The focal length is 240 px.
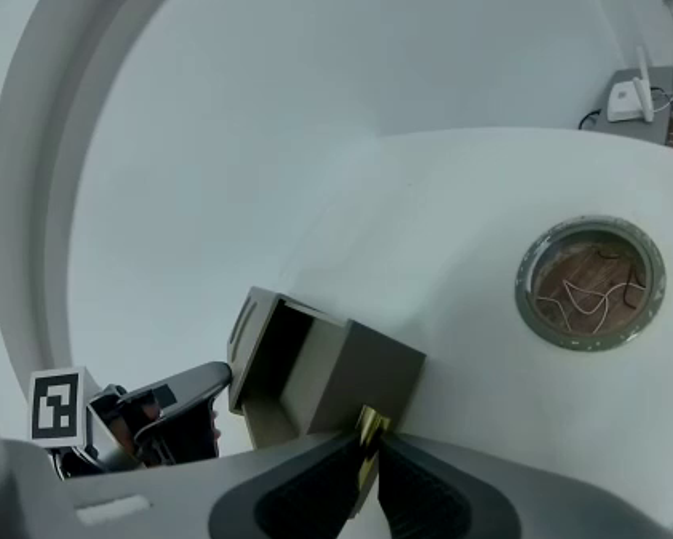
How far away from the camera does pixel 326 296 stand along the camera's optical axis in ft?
0.958

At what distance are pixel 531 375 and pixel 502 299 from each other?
0.043 meters

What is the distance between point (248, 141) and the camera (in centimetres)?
46.1

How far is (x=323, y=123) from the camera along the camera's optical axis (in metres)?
0.462

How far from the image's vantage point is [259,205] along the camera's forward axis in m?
0.517

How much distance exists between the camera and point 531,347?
85mm

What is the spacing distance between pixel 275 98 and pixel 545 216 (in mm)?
499

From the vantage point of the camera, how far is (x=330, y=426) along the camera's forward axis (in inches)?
3.65

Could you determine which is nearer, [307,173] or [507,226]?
[507,226]

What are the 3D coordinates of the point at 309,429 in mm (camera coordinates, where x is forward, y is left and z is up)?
(91, 14, -69)

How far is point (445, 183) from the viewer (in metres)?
0.208

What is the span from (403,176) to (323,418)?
10.96 inches

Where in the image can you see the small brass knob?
[368, 426]

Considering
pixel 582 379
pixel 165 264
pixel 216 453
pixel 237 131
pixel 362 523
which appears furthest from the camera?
pixel 165 264

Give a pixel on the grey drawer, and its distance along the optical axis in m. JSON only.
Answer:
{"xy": [347, 375], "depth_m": 0.096}

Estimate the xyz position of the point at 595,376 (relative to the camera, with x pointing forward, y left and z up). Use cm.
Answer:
(5.6, -10.1, -3.8)

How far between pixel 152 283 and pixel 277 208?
381mm

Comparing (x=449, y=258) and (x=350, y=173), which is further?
(x=350, y=173)

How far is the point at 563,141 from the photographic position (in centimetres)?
11.8
